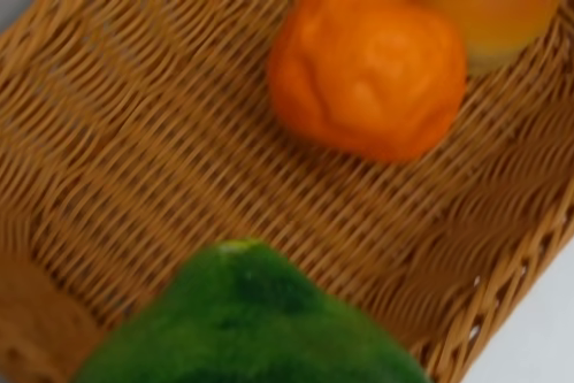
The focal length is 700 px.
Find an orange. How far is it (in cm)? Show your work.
Pixel: (370, 74)
Edge pixels: (267, 81), (465, 81)
Span in pixels = 465 - 267 = 198 px
Actual span ~ 6.4 cm
Depth = focal length * actual span / span in pixels = 700 * 6.4 / 198 = 22.6 cm
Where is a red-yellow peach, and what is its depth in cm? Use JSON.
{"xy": [490, 17], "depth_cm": 24.7}
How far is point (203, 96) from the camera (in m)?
0.294
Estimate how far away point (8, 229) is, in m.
0.267
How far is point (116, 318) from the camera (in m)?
0.278
